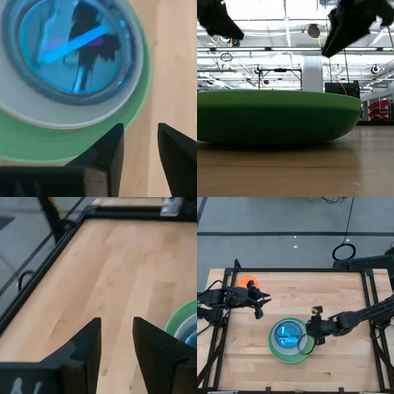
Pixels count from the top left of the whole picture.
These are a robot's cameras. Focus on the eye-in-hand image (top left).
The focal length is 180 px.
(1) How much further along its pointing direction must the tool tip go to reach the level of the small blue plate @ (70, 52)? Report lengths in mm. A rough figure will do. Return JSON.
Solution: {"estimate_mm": 124}
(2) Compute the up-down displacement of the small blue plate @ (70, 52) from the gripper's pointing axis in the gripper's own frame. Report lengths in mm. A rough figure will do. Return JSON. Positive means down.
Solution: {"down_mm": -35}
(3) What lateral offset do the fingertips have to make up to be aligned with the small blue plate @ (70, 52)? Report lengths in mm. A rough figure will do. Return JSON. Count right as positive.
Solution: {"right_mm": -74}
